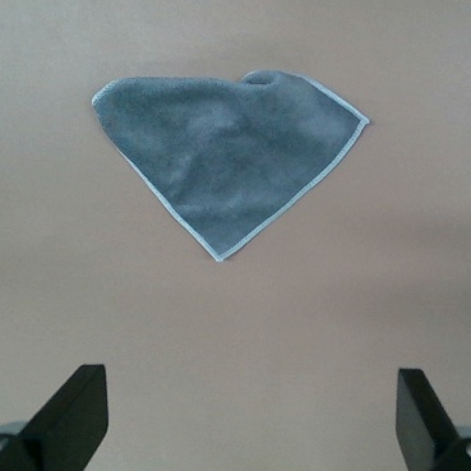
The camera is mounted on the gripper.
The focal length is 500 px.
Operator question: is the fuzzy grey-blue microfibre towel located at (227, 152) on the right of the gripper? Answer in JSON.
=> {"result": false}
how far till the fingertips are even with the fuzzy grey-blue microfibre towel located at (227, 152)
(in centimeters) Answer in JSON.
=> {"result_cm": 40.3}
